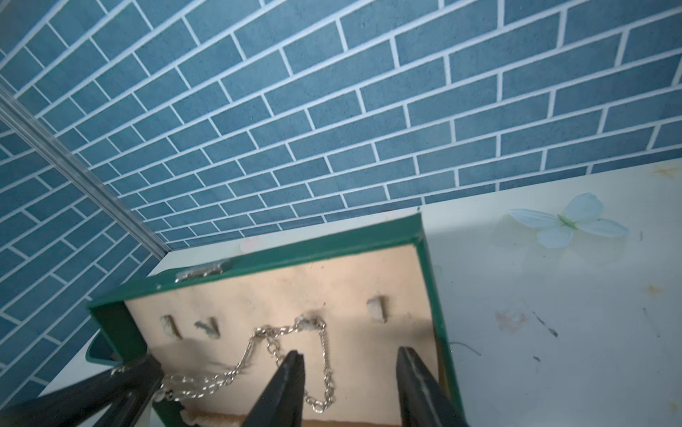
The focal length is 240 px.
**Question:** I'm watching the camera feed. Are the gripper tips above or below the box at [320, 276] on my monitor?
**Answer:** below

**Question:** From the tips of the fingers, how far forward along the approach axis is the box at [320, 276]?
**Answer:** ~44 mm

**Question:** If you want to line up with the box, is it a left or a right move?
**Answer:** left

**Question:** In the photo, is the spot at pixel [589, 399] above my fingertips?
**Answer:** no

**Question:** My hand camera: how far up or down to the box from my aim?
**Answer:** 2 mm up

